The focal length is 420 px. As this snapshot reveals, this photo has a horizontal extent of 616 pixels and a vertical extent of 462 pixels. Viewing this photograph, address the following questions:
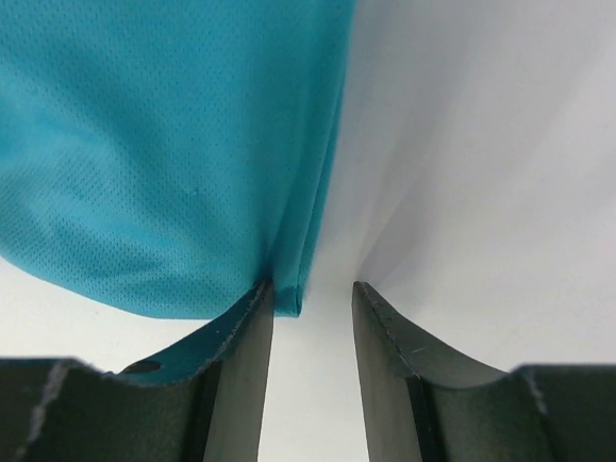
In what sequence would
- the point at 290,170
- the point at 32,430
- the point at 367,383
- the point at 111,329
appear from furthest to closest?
the point at 111,329
the point at 290,170
the point at 367,383
the point at 32,430

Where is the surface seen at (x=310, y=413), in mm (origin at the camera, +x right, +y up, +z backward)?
(1, -83, -187)

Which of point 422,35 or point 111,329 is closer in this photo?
point 422,35

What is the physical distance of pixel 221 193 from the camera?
0.440 feet

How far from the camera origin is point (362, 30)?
4.53 inches

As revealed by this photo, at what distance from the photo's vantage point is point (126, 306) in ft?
0.53

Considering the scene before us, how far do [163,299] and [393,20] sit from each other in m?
0.12

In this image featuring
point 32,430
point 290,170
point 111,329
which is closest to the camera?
point 32,430

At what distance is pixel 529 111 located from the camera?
4.56 inches

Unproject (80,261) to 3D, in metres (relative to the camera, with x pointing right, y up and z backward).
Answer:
(-0.082, -0.011, -0.150)

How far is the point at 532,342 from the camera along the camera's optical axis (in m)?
0.15

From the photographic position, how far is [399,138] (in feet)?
0.41

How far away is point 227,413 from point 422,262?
0.09 m

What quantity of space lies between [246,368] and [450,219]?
0.264 ft

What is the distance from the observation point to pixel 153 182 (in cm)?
13.2

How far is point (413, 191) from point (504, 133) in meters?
0.03

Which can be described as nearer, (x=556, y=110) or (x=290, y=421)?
(x=556, y=110)

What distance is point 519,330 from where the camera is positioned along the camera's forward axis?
147 mm

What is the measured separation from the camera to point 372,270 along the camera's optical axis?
0.486 ft

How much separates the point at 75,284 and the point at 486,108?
15.3cm

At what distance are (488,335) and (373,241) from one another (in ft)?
0.19

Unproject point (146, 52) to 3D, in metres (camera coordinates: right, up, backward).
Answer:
(-0.045, 0.049, -0.117)

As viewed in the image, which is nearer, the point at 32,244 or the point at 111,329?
the point at 32,244
